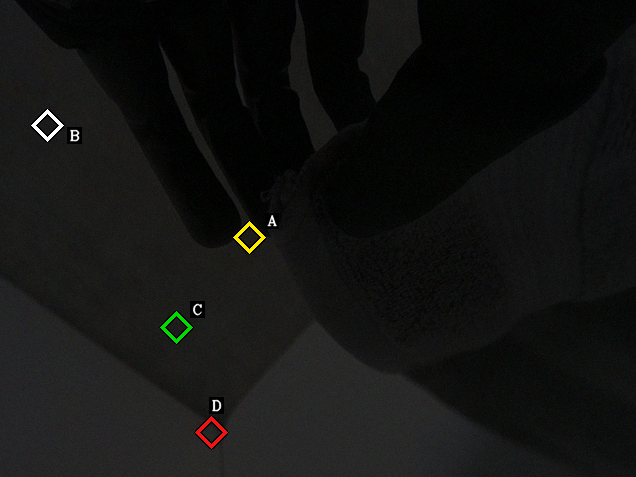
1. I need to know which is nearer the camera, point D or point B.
Point B
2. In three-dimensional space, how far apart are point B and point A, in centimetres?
About 34.1cm
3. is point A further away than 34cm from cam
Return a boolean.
True
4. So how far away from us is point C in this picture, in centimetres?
About 66.8cm
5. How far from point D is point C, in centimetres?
About 19.1cm
